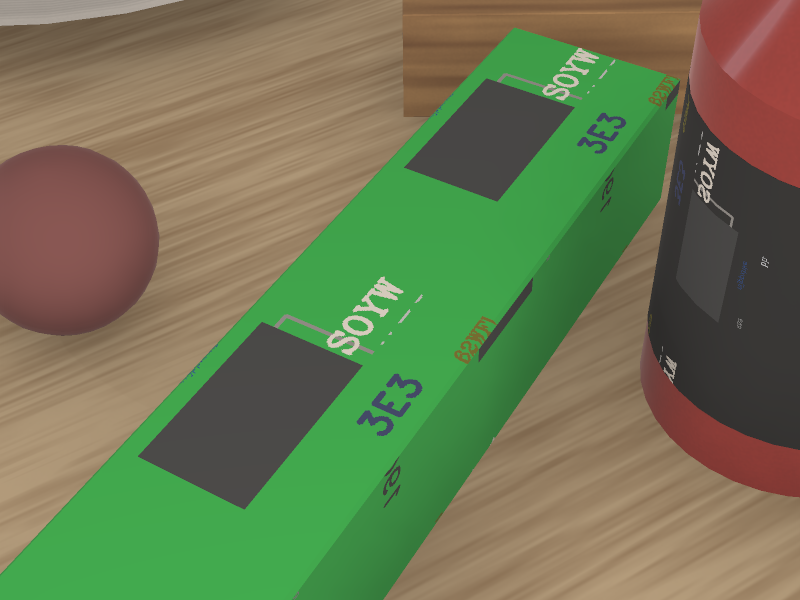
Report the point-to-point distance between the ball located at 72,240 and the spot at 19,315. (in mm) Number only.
23
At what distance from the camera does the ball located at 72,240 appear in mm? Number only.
282
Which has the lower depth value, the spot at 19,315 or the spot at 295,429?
spot at 295,429
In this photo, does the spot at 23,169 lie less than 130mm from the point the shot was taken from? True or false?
False
